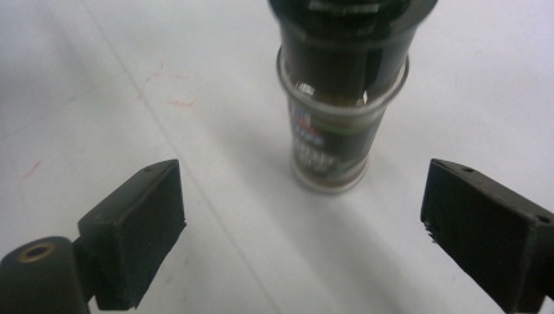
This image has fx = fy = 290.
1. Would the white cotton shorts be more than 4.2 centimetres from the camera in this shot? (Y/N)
no white cotton shorts in this image
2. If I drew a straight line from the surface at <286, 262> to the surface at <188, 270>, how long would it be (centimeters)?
4.9 centimetres
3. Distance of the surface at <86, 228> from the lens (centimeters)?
5.9 centimetres
